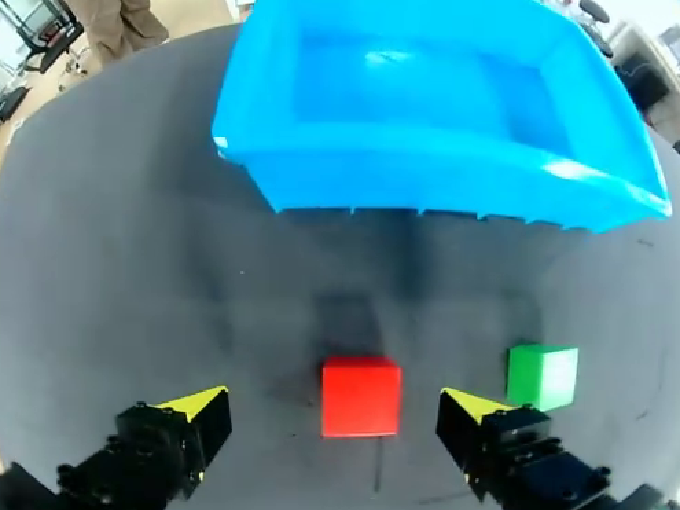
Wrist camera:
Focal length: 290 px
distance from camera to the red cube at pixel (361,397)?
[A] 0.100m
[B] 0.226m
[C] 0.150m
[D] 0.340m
[A] 0.100m

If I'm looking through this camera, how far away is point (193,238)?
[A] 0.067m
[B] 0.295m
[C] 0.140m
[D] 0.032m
[C] 0.140m

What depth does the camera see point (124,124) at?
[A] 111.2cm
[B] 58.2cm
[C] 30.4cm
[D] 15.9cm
[D] 15.9cm

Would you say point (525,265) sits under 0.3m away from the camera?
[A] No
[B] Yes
[B] Yes

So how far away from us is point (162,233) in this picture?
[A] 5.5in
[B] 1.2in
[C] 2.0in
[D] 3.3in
[A] 5.5in

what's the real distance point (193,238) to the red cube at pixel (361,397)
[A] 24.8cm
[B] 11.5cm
[B] 11.5cm

